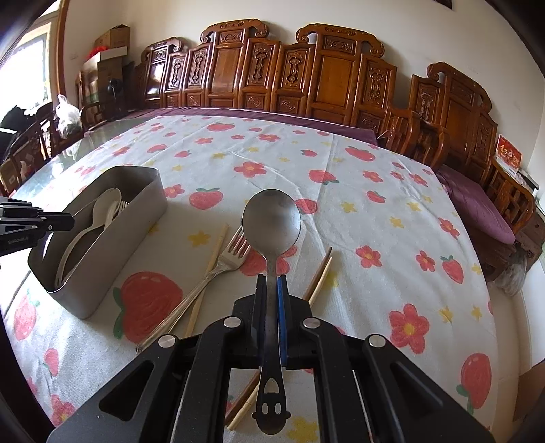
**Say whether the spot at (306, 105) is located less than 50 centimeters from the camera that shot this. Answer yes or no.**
no

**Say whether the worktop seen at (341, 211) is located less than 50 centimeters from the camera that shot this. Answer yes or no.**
yes

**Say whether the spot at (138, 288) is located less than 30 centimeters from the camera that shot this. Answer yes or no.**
yes

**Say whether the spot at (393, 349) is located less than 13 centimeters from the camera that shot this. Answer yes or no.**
yes

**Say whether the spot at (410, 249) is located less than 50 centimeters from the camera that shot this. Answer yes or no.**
yes

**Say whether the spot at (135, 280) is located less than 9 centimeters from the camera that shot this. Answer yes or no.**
no

